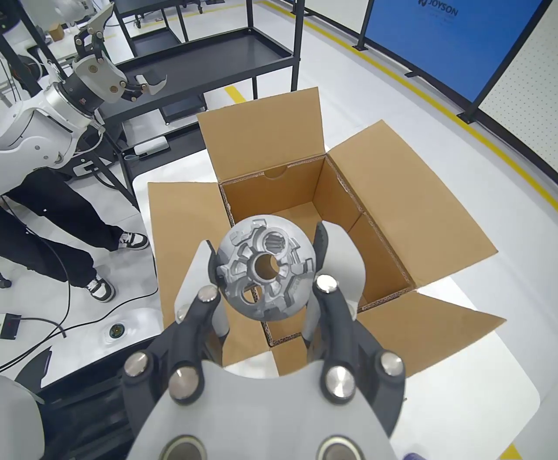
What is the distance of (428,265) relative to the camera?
12.12 inches

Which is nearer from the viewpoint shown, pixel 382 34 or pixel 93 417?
pixel 93 417

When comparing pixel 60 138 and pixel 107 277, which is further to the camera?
pixel 107 277

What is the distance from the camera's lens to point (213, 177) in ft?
2.02

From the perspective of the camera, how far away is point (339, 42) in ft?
7.88

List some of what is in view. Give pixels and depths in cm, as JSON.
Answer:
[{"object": "black rack", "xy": [209, 66], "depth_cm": 69.7}, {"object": "grey metal disc", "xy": [237, 266], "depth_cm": 11.3}]

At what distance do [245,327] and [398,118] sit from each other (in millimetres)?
2155

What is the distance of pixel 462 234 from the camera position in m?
0.30

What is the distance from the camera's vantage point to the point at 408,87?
199.2 centimetres

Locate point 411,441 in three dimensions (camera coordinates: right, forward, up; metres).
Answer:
(0.242, 0.342, -0.377)

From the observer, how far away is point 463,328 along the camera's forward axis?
0.20m

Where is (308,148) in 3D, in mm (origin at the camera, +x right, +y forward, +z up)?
(68, 428, 165)

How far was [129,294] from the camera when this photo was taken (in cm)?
104.9

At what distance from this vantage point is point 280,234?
0.12m

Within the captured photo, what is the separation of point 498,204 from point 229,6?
4137 millimetres

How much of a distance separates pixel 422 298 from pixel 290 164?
1.059ft

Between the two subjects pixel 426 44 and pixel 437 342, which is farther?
pixel 426 44
